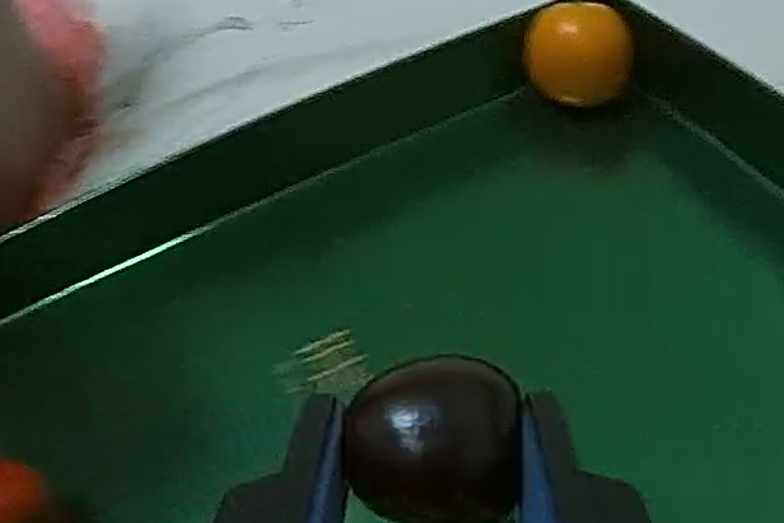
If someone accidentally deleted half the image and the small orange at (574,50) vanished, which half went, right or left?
right
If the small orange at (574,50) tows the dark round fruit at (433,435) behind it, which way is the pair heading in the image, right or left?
right
